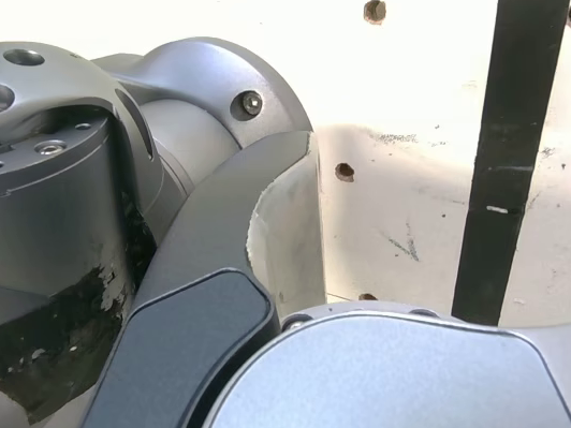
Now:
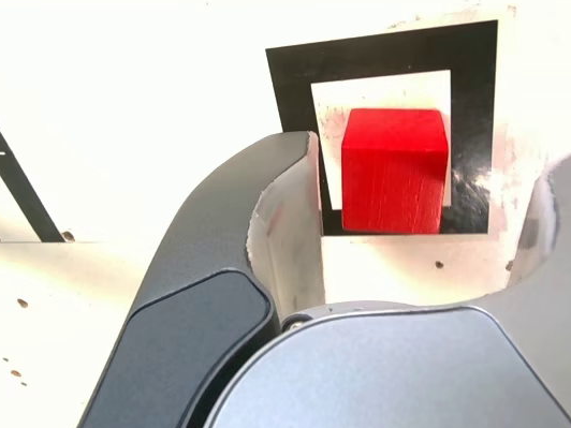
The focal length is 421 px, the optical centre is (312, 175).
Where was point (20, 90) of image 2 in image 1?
out of view
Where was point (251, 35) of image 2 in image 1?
out of view
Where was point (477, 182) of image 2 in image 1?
out of view
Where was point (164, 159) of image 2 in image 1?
out of view
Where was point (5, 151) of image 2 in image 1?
[512, 209]
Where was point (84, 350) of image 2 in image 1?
out of view
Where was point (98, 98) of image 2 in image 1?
out of view
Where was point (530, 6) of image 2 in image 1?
out of view
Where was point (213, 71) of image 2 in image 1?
out of view
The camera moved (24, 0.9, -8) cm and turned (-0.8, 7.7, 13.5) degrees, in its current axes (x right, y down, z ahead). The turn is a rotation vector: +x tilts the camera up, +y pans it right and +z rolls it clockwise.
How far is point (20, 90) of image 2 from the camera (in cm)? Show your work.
Match in image 1: out of view, so can't triangulate
Depth by eye ≈ 22.5 cm
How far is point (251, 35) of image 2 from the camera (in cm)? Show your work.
Match in image 1: out of view, so can't triangulate
Depth by eye ≈ 18.6 cm
